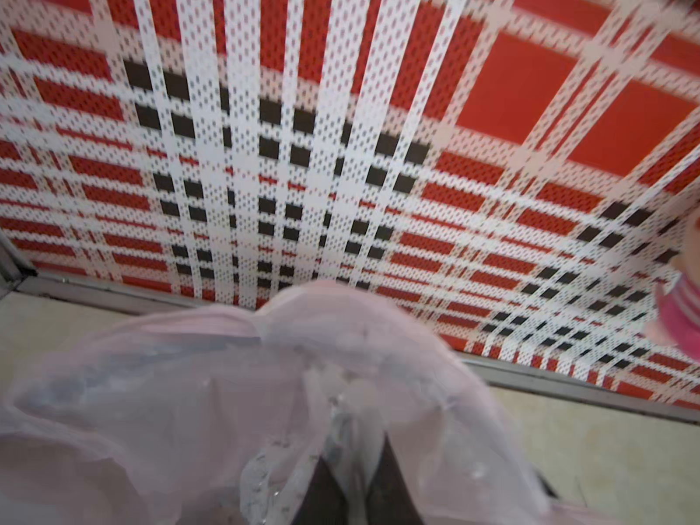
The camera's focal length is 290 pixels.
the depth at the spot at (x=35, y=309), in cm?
36.6 centimetres
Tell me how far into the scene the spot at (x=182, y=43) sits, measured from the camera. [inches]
9.1 inches
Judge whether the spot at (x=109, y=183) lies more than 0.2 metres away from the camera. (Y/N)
Y
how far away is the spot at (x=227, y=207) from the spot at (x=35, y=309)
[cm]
26.9 centimetres
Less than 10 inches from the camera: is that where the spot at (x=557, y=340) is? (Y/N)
N
